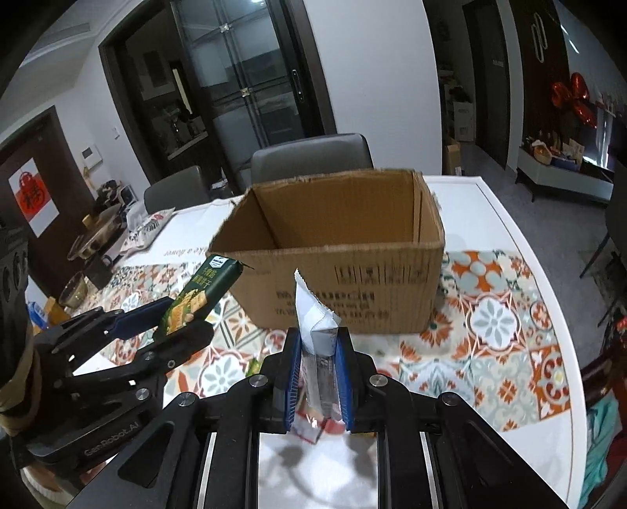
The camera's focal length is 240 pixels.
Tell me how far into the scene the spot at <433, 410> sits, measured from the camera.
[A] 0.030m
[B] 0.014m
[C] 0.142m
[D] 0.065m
D
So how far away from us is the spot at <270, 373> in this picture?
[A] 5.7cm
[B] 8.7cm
B
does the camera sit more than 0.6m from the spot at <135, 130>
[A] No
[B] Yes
B
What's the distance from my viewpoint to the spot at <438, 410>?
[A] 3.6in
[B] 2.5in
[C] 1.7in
B
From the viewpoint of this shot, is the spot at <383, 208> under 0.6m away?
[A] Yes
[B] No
A
